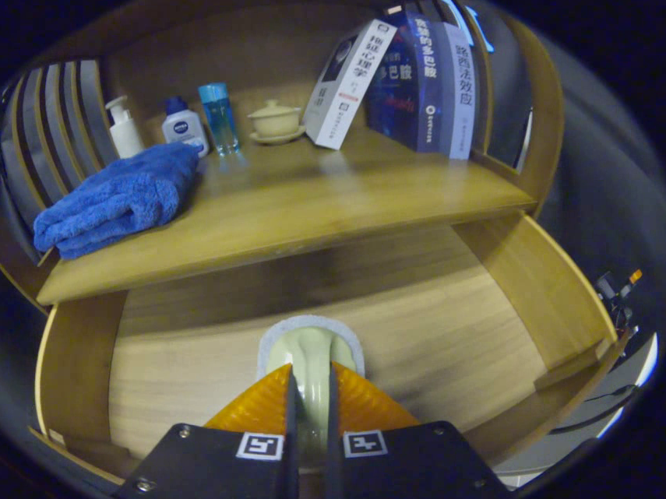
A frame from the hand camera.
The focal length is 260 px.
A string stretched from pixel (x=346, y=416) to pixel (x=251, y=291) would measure 231 mm.
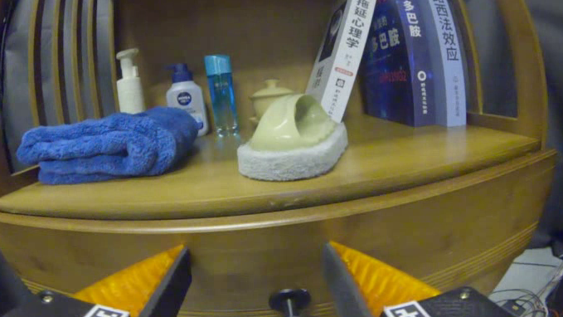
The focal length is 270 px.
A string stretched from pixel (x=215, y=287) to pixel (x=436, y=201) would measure 153 mm.
